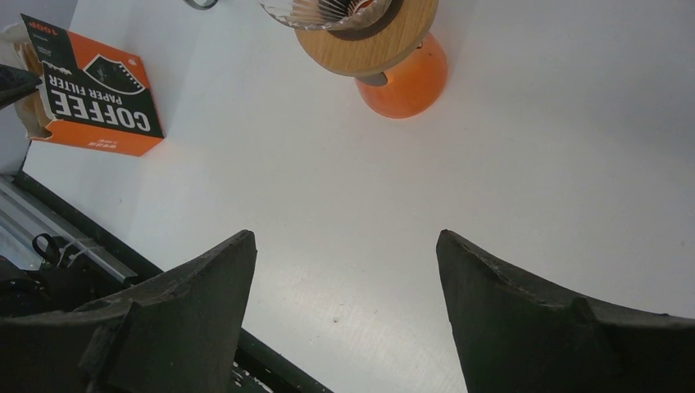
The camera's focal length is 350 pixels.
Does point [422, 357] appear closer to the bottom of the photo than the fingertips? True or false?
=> True.
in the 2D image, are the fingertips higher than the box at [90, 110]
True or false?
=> False.
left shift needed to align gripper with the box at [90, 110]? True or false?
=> True.
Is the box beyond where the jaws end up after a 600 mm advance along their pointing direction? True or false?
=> False.
